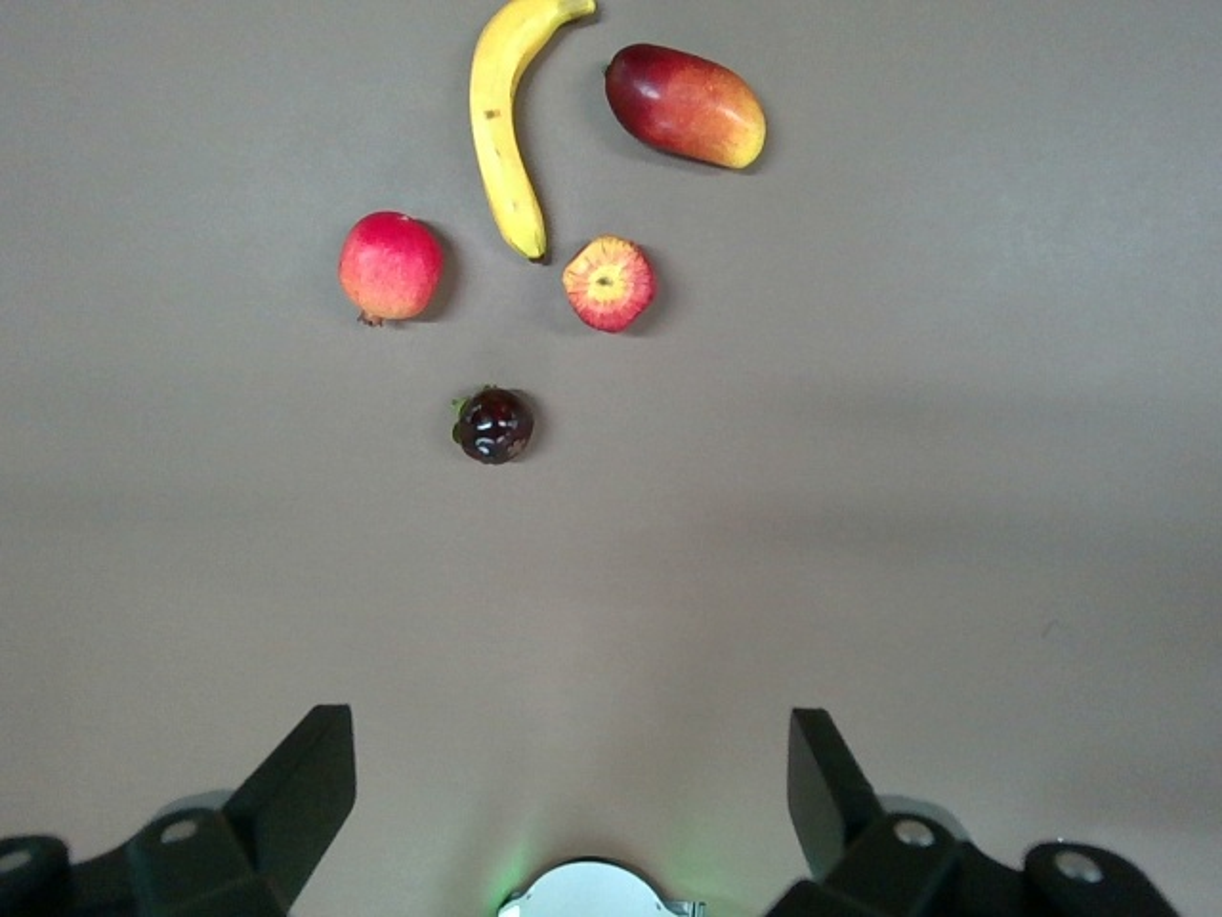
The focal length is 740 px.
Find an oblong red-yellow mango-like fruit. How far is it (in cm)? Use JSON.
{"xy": [688, 106], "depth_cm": 50.6}
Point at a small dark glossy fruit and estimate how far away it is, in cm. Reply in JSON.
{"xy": [493, 426], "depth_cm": 57.4}
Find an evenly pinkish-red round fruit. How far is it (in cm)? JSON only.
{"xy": [390, 268], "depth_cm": 53.5}
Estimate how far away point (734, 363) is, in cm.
59.8
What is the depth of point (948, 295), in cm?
57.3
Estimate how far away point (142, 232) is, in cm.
60.5
